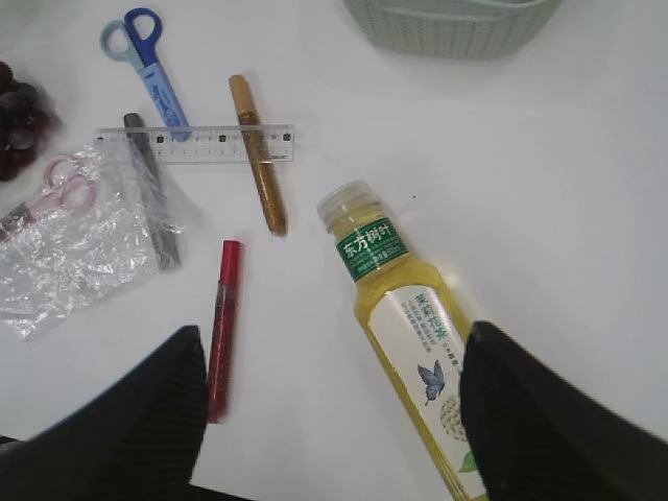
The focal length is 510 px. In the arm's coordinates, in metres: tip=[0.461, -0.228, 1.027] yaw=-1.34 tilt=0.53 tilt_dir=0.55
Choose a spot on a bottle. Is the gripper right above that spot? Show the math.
Bottle: at (415, 326)
Spot straight below the gripper: (381, 296)
Gap right in the picture ≈ 0.020 m
Gap up in the picture ≈ -0.017 m
Picture right, in the arm's axes = (cos(yaw), sin(yaw)) = (cos(-1.34), sin(-1.34)) = (0.229, -0.973)
Picture up, in the arm's axes = (-sin(yaw), cos(yaw)) = (0.973, 0.229)
Move = gap right × picture right + gap up × picture up = 0.020 × (0.229, -0.973) + (-0.017) × (0.973, 0.229) = (-0.012, -0.023) m
Goal = tip + move = (0.461, -0.228) + (-0.012, -0.023) = (0.449, -0.251) m
Distance to move = √((-0.012)² + (-0.023)²) = 0.026 m
Lined up (within 0.02 m)? 0.026 ≥ 0.02, so no
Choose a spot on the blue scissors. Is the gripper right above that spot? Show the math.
Blue scissors: at (140, 54)
Spot straight below the gripper: (381, 296)
Gap right in the picture ≈ -0.200 m
Gap up in the picture ≈ 0.192 m
Picture right, in the arm's axes = (cos(yaw), sin(yaw)) = (cos(-1.34), sin(-1.34)) = (0.229, -0.973)
Picture up, in the arm's axes = (-sin(yaw), cos(yaw)) = (0.973, 0.229)
Move = gap right × picture right + gap up × picture up = -0.200 × (0.229, -0.973) + 0.192 × (0.973, 0.229) = (0.141, 0.239) m
Goal = tip + move = (0.461, -0.228) + (0.141, 0.239) = (0.602, 0.011) m
Distance to move = √(0.141² + 0.239²) = 0.277 m
Lined up (within 0.02 m)? 0.277 ≥ 0.02, so no
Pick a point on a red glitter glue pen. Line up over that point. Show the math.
Red glitter glue pen: at (225, 302)
Spot straight below the gripper: (381, 296)
Gap right in the picture ≈ -0.116 m
Gap up in the picture ≈ -0.008 m
Picture right, in the arm's axes = (cos(yaw), sin(yaw)) = (cos(-1.34), sin(-1.34)) = (0.229, -0.973)
Picture up, in the arm's axes = (-sin(yaw), cos(yaw)) = (0.973, 0.229)
Move = gap right × picture right + gap up × picture up = -0.116 × (0.229, -0.973) + (-0.008) × (0.973, 0.229) = (-0.034, 0.111) m
Goal = tip + move = (0.461, -0.228) + (-0.034, 0.111) = (0.427, -0.117) m
Distance to move = √((-0.034)² + 0.111²) = 0.116 m
Already lined up (within 0.02 m)? 0.116 ≥ 0.02, so no
